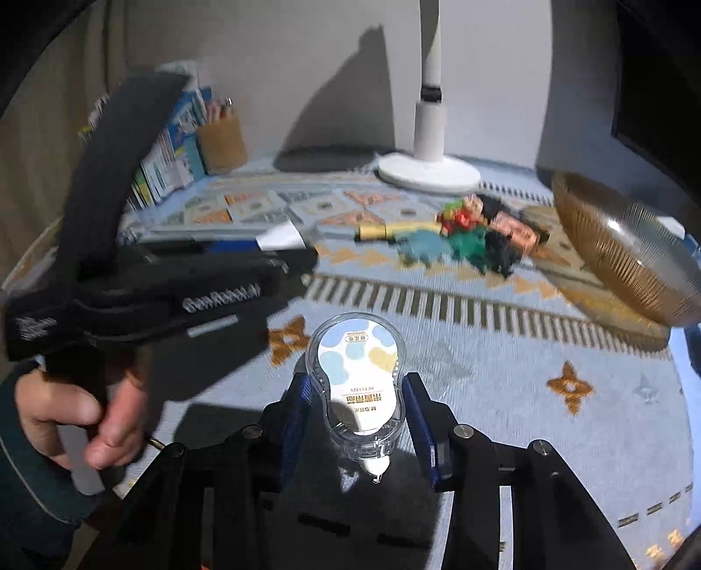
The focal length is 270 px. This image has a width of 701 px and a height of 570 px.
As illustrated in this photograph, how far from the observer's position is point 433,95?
289 millimetres

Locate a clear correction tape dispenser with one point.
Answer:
[357, 386]

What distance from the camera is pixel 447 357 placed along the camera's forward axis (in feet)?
0.530

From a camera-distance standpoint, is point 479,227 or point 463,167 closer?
point 479,227

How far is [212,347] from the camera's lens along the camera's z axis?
0.176 m

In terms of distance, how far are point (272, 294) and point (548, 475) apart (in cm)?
11.6

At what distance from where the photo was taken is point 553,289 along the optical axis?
0.196 m

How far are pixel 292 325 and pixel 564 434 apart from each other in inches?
7.79

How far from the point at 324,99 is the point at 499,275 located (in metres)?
0.442

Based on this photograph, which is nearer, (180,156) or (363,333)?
(363,333)

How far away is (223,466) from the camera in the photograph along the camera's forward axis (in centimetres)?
6.0

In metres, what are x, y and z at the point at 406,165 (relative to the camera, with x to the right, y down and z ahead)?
(0.080, -0.218, 0.358)

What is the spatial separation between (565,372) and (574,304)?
0.265 ft

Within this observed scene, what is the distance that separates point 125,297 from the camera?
0.059 metres

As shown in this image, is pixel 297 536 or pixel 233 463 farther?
pixel 297 536

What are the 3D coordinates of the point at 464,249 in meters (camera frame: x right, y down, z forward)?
(0.097, -0.053, 0.218)

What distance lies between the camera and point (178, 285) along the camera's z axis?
0.072 m

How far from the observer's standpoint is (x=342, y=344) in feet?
0.413
